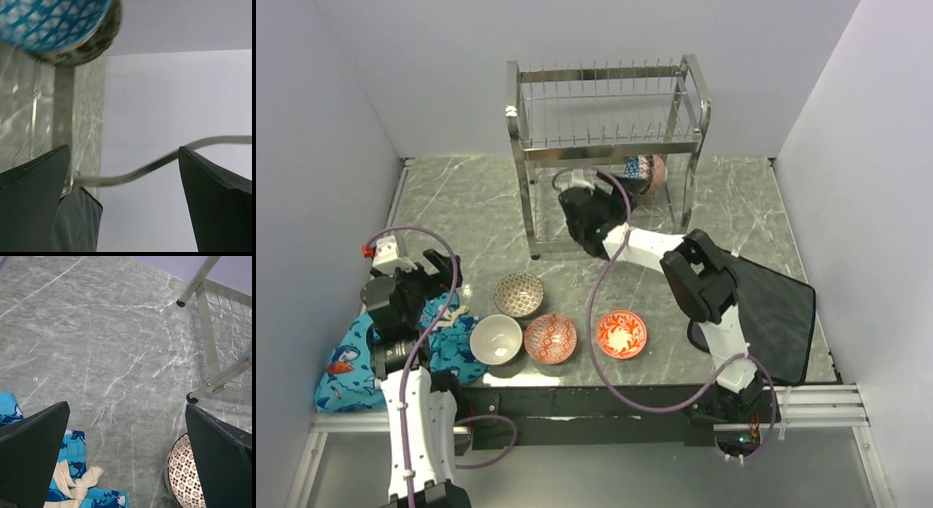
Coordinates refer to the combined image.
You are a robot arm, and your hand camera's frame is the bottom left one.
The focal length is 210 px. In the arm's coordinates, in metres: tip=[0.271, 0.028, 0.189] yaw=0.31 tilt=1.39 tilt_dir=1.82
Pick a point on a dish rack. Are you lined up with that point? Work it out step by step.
Dish rack: pixel (207, 324)
Going straight down, the gripper lands at: (89, 451)
Error right in the image ≈ 0.195 m
Error up in the image ≈ 0.249 m
Image right, in the arm's axes = (cos(yaw), sin(yaw)) = (cos(0.31), sin(0.31)) = (0.952, 0.305)
Image up, in the arm's axes = (-sin(yaw), cos(yaw)) = (-0.305, 0.952)
Move = error right × image right + error up × image up = 0.195 × (0.952, 0.305) + 0.249 × (-0.305, 0.952) = (0.110, 0.297) m
Target = tip + move = (0.271, 0.028) + (0.110, 0.297) = (0.381, 0.325) m
Length of the move = √(0.110² + 0.297²) = 0.317 m
Lined up (within 0.02 m)? 0.317 ≥ 0.02, so no
